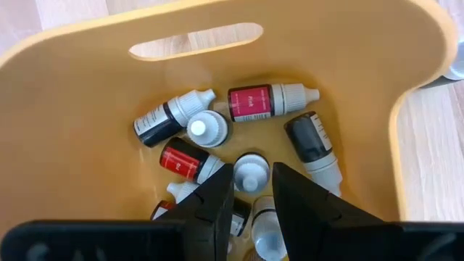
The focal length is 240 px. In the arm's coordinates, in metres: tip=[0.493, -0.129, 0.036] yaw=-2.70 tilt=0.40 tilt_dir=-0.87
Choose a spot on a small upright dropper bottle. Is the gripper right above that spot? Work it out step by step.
Small upright dropper bottle: pixel (250, 172)
Where the gripper would land: (255, 173)
Error right in the picture ≈ -0.003 m
Error up in the picture ≈ 0.000 m
Picture right, in the arm's axes = (cos(yaw), sin(yaw)) = (cos(-2.70), sin(-2.70)) = (-0.904, -0.427)
Picture up, in the arm's axes = (-sin(yaw), cos(yaw)) = (0.427, -0.904)
Move = error right · picture right + error up · picture up = -0.003 · (-0.904, -0.427) + 0.000 · (0.427, -0.904) = (0.003, 0.001) m
Target = tip + move = (0.493, -0.129) + (0.003, 0.001) = (0.496, -0.128) m
Distance to move = √(0.003² + 0.001²) = 0.003 m
Lined up (within 0.02 m)? 0.003 < 0.02, so yes
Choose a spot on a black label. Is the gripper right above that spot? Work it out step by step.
Black label: pixel (169, 118)
Where the gripper would land: (255, 173)
Error right in the picture ≈ -0.048 m
Error up in the picture ≈ 0.028 m
Picture right, in the arm's axes = (cos(yaw), sin(yaw)) = (cos(-2.70), sin(-2.70)) = (-0.904, -0.427)
Picture up, in the arm's axes = (-sin(yaw), cos(yaw)) = (0.427, -0.904)
Move = error right · picture right + error up · picture up = -0.048 · (-0.904, -0.427) + 0.028 · (0.427, -0.904) = (0.055, -0.005) m
Target = tip + move = (0.493, -0.129) + (0.055, -0.005) = (0.548, -0.134) m
Distance to move = √(0.055² + (-0.005)²) = 0.055 m
Lined up (within 0.02 m)? 0.055 ≥ 0.02, so no
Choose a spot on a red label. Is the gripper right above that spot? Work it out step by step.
Red label: pixel (187, 159)
Where the gripper would land: (255, 173)
Error right in the picture ≈ -0.037 m
Error up in the picture ≈ 0.005 m
Picture right, in the arm's axes = (cos(yaw), sin(yaw)) = (cos(-2.70), sin(-2.70)) = (-0.904, -0.427)
Picture up, in the arm's axes = (-sin(yaw), cos(yaw)) = (0.427, -0.904)
Move = error right · picture right + error up · picture up = -0.037 · (-0.904, -0.427) + 0.005 · (0.427, -0.904) = (0.036, 0.011) m
Target = tip + move = (0.493, -0.129) + (0.036, 0.011) = (0.529, -0.118) m
Distance to move = √(0.036² + 0.011²) = 0.038 m
Lined up (within 0.02 m)? 0.038 ≥ 0.02, so no
